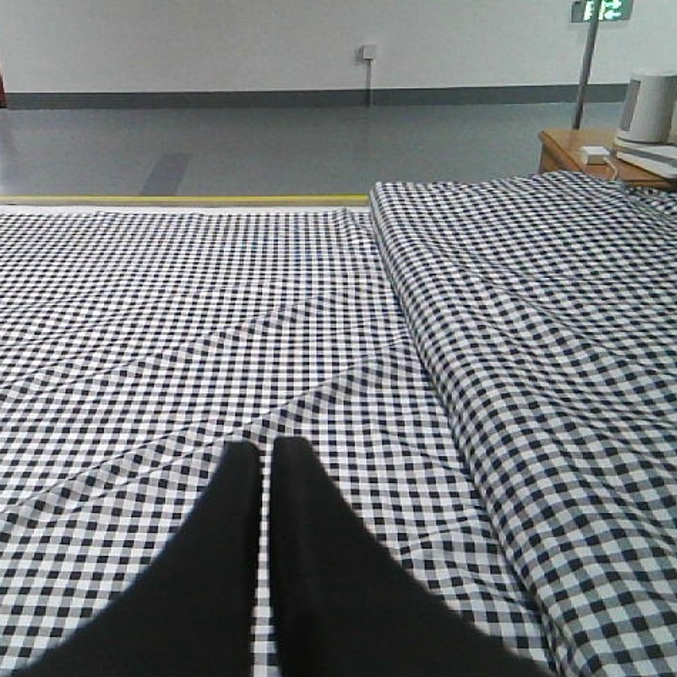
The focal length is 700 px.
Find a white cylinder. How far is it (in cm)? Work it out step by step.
Pixel: (650, 99)
Opposite edges: (641, 143), (656, 72)
Apparent span = sqrt((656 - 641)^2 + (143 - 72)^2) = 73 px
Physical span ≈ 18.0 cm
Distance from the camera = focal length * physical span / apparent span = 700 * 18.0 / 73 = 172.6 cm
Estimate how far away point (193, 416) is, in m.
0.883
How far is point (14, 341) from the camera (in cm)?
106.4
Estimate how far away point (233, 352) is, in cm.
101.3
